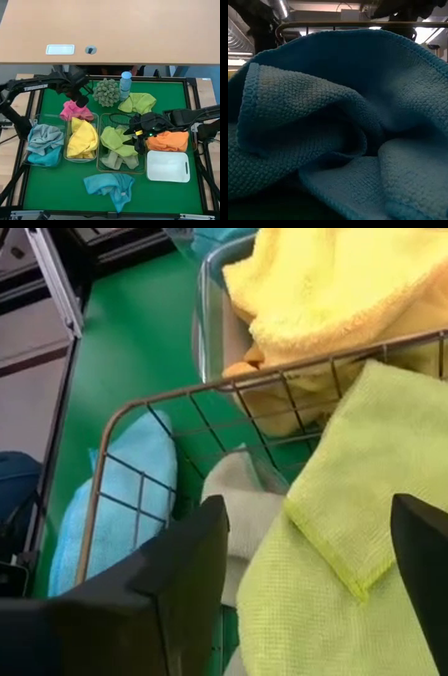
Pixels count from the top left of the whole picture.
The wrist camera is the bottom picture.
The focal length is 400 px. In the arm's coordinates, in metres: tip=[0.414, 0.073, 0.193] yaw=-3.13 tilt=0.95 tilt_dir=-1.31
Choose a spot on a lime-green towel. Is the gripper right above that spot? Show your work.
Lime-green towel: at (396, 441)
Spot straight below the gripper: (357, 590)
Error right in the image ≈ 0.028 m
Error up in the image ≈ 0.072 m
Image right, in the arm's axes = (cos(yaw), sin(yaw)) = (cos(-3.13), sin(-3.13)) = (-1.000, -0.012)
Image up, in the arm's axes = (-sin(yaw), cos(yaw)) = (0.012, -1.000)
Move = error right × image right + error up × image up = 0.028 × (-1.000, -0.012) + 0.072 × (0.012, -1.000) = (-0.027, -0.072) m
Target = tip + move = (0.414, 0.073) + (-0.027, -0.072) = (0.387, 0.001) m
Length of the move = √((-0.027)² + (-0.072)²) = 0.077 m
Lined up (within 0.02 m)? 0.077 ≥ 0.02, so no
